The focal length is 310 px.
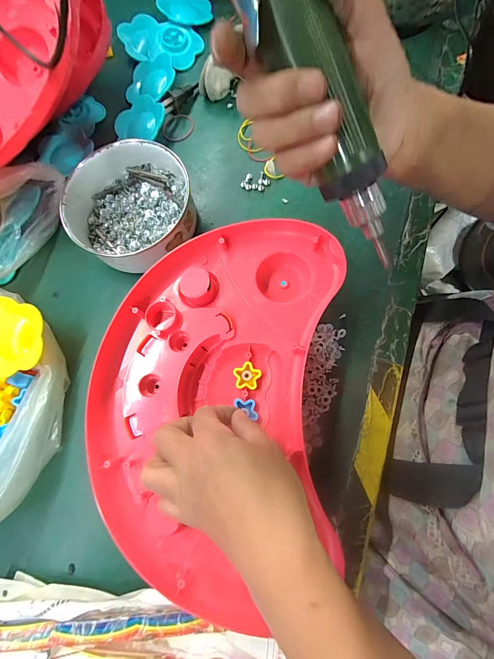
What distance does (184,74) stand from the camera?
436 mm

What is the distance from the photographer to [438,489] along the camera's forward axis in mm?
239

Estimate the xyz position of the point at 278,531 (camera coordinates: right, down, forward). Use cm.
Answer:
(1.7, 11.0, 16.6)

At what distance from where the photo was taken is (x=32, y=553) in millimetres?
297

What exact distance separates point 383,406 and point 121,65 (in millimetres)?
570

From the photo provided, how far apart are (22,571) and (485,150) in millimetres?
539

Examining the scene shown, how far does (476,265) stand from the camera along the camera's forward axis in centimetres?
61.0

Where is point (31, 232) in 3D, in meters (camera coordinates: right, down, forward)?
(-0.253, -0.114, 0.359)

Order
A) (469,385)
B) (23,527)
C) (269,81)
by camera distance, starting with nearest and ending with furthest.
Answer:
(269,81) < (469,385) < (23,527)

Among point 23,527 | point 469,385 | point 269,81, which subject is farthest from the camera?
point 23,527

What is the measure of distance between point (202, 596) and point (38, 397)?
0.231 m

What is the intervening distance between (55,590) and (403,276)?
1.491 ft

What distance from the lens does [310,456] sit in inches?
11.55

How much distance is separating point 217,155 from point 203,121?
0.058m

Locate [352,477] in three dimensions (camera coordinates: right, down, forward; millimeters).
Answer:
(100, 139, 288)

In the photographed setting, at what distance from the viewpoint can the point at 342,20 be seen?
16.5cm

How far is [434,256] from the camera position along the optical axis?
598mm

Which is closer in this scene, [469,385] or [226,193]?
[469,385]

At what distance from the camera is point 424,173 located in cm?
24.1

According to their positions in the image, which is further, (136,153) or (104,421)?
(136,153)

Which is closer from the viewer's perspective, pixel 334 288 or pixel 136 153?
pixel 334 288

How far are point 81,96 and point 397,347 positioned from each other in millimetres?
525

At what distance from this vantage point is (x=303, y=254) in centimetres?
31.8
